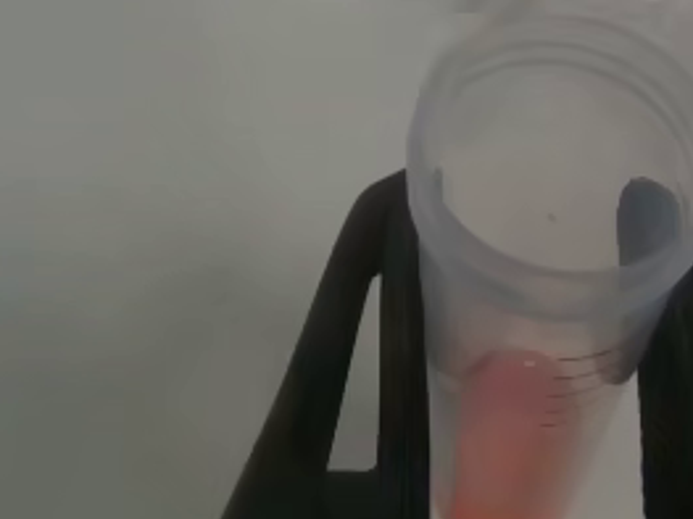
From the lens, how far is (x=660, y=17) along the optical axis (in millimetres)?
244

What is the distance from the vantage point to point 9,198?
0.27 m

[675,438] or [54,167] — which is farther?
[54,167]

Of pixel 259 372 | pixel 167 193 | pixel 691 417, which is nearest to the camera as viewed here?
pixel 691 417

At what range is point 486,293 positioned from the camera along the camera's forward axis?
0.10 metres

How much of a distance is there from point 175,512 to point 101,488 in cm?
2.1

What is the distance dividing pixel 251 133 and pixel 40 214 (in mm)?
67

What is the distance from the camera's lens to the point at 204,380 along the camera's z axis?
243mm

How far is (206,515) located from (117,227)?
88mm

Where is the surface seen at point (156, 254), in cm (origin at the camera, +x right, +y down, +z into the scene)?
(-5.4, -0.2, 25.8)

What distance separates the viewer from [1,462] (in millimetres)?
245

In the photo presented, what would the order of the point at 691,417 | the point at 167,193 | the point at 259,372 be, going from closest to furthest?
the point at 691,417, the point at 259,372, the point at 167,193

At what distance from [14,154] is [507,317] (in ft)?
0.72

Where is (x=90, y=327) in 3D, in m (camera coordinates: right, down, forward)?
(-0.071, 0.019, 0.254)

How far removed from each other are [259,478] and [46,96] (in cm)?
23.0

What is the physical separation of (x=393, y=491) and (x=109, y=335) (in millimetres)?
186

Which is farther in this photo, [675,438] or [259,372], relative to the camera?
[259,372]

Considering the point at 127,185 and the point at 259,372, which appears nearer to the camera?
the point at 259,372

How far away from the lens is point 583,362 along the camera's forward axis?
0.337 feet

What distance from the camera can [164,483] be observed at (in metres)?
0.23

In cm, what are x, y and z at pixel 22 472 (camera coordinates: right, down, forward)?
(-8.6, 5.7, 24.3)

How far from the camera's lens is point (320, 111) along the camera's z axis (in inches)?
10.45

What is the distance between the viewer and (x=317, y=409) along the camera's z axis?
0.09m
